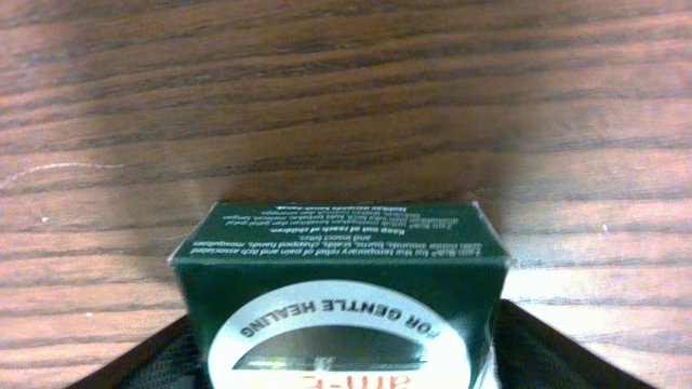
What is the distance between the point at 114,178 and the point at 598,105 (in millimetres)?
115

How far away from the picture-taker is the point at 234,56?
0.244 ft

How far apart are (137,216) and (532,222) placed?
4.02 inches

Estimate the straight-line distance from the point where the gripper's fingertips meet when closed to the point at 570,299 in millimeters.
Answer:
64

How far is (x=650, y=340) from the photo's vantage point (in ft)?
0.34

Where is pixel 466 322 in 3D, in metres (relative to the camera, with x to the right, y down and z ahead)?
(0.022, 0.024, 0.066)

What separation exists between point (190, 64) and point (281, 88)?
2.0 centimetres

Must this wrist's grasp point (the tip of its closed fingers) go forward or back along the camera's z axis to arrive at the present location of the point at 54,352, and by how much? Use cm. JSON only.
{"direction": "forward", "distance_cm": 1.9}

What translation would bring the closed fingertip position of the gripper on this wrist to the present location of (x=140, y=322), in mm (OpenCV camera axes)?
(-63, 6, 12)

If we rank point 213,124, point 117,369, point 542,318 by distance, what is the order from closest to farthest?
point 117,369 < point 213,124 < point 542,318

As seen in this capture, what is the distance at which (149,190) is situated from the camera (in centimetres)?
8.9

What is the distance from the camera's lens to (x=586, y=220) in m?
0.09

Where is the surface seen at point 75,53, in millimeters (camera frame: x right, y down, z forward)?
(-59, -31, 75)

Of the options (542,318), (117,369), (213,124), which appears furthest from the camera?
(542,318)

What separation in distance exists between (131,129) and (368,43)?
0.06m

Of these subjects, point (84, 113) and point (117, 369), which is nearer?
point (117, 369)

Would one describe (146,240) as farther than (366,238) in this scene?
Yes

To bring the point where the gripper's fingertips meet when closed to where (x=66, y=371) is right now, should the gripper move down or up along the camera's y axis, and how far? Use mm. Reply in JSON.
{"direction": "down", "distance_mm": 26}

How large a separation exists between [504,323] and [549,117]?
0.163 ft

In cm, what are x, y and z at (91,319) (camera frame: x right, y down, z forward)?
(-8.0, 3.9, 10.7)

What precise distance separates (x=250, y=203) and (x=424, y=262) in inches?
1.82

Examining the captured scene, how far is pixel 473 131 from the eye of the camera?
7.9cm

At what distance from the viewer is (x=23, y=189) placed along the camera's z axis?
8.9 cm

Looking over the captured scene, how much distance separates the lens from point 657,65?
73 millimetres

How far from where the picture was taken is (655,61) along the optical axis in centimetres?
7.2

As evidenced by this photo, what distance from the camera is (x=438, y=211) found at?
8.2cm

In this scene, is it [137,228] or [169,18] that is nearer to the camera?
[169,18]
